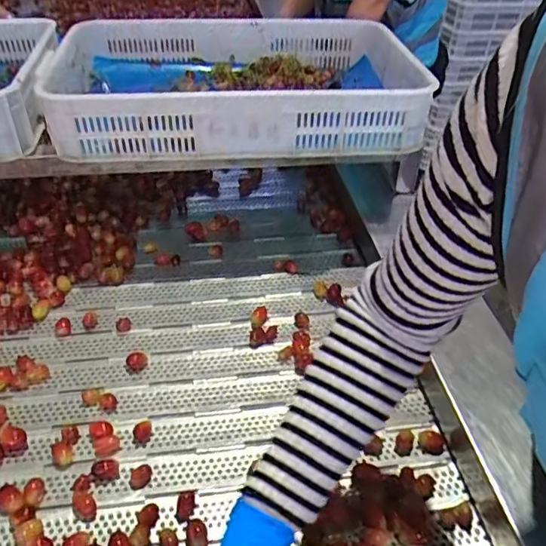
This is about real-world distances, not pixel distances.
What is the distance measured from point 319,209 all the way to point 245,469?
560 millimetres

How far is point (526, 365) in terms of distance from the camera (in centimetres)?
33.1

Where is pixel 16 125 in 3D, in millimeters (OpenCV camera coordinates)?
(-376, -216, 778)

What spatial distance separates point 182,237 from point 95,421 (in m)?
0.389

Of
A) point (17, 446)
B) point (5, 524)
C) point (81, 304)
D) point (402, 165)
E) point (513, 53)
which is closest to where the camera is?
point (513, 53)

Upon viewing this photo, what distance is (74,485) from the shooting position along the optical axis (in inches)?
22.77

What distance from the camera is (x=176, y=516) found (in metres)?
0.559

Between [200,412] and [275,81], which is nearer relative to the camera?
[200,412]

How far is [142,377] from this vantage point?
70.6cm

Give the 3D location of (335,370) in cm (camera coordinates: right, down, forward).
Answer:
(5.5, 8.5, 46.1)

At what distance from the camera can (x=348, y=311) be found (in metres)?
0.469

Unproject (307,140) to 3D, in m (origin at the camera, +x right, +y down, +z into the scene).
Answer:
(0.053, -0.205, 0.824)

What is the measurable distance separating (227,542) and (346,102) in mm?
612

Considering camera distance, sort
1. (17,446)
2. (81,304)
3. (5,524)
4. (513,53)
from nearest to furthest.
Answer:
(513,53) < (5,524) < (17,446) < (81,304)

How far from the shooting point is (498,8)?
84.95 inches

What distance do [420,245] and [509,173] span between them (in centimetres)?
10.5

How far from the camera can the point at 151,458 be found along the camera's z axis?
0.615m

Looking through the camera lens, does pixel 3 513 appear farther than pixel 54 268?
No

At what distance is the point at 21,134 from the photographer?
2.605ft

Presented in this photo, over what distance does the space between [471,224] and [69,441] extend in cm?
52.1

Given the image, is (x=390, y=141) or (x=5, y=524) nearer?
(x=5, y=524)

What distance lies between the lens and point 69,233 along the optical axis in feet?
3.020

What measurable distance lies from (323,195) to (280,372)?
471 millimetres
